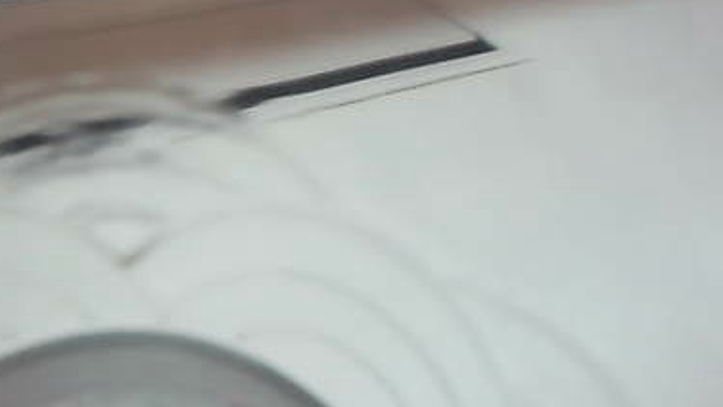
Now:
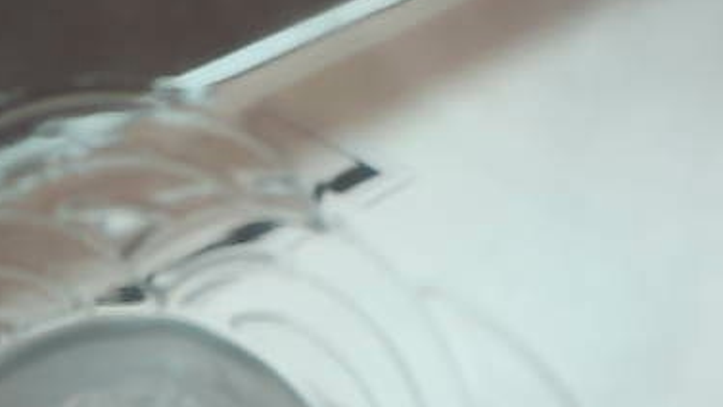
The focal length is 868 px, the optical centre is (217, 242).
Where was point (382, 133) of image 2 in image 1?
[503, 17]
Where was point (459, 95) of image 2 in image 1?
[576, 10]
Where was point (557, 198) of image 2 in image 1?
[662, 107]
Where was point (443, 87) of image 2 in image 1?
[561, 2]
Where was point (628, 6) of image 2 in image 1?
out of view
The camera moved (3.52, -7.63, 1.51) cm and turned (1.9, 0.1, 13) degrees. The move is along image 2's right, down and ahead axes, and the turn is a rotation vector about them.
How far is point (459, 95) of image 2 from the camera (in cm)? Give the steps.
Match in image 1: (576, 10)
Lens distortion: small
With the camera's turn undone = (576, 10) rotated by (-1.9, -0.1, -13) degrees = (513, -33)
Parallax in y = -33 - 95 = -128 px
Pixels from centre = -33 - 242 = -275 px
Depth = (focal length · move down - pixels from centre · move ahead) / parallax = (868 · (-7.63) - (-275) · 1.51) / (-128) = (-6622.84 - (-415.25)) / (-128) = -6207.59 / (-128) = 48.5 cm
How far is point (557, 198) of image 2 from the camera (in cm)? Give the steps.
Match in image 1: (662, 107)
Lens distortion: small
With the camera's turn undone = (662, 107) rotated by (-1.9, -0.1, -13) degrees = (619, 41)
Parallax in y = 41 - 198 = -157 px
Pixels from centre = 41 - 242 = -201 px
Depth = (focal length · move down - pixels from centre · move ahead) / parallax = (868 · (-7.63) - (-201) · 1.51) / (-157) = (-6622.84 - (-303.51)) / (-157) = -6319.33 / (-157) = 40.3 cm
